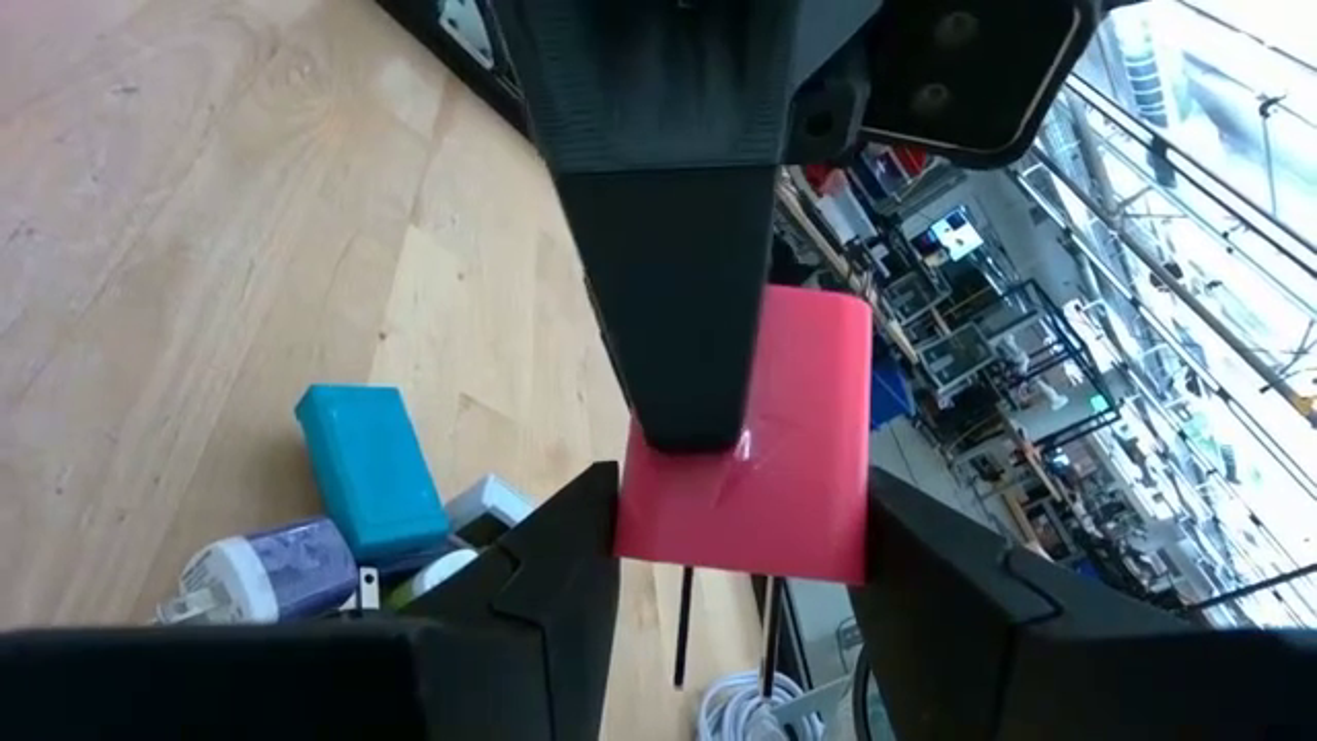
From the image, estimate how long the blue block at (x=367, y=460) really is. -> Roughly 65 millimeters
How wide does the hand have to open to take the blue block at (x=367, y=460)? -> Roughly 36 millimeters
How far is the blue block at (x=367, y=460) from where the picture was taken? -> Roughly 226 millimeters
